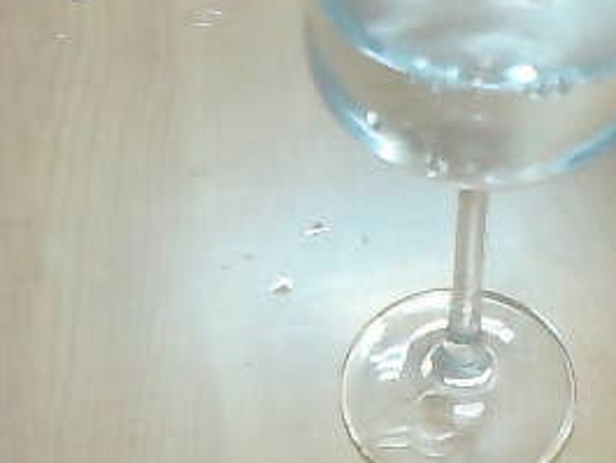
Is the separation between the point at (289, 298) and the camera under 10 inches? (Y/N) N
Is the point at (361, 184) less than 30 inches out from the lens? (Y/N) Y
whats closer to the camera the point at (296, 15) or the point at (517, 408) point at (517, 408)
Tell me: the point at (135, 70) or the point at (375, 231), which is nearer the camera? point at (375, 231)
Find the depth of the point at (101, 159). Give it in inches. 15.8
